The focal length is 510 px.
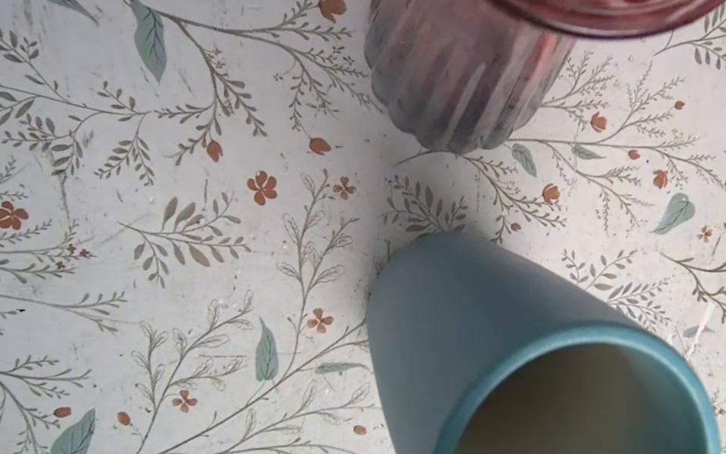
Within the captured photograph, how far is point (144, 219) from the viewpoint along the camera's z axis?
0.319 metres

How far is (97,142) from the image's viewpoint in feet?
1.048

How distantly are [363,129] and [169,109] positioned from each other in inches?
4.09

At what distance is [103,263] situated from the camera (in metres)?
0.320

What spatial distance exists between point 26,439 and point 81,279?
0.088 m

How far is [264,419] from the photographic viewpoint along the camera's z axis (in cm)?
31.8

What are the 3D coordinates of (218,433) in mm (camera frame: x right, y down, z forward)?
(-80, 115, 319)

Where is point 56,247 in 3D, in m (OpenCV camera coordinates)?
(-0.157, 0.013, 0.321)

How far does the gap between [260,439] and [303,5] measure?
0.775 feet

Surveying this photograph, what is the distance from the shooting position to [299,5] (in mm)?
314

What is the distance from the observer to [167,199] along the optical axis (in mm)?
319

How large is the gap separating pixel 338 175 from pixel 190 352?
5.00 inches

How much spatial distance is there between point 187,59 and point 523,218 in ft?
0.681

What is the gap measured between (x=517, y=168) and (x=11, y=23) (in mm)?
277

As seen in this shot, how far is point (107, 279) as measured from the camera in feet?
1.051

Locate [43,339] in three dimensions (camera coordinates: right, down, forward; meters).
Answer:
(-0.166, 0.060, 0.322)

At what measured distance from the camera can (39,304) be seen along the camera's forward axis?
1.056 ft

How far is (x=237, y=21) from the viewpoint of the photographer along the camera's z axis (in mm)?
316
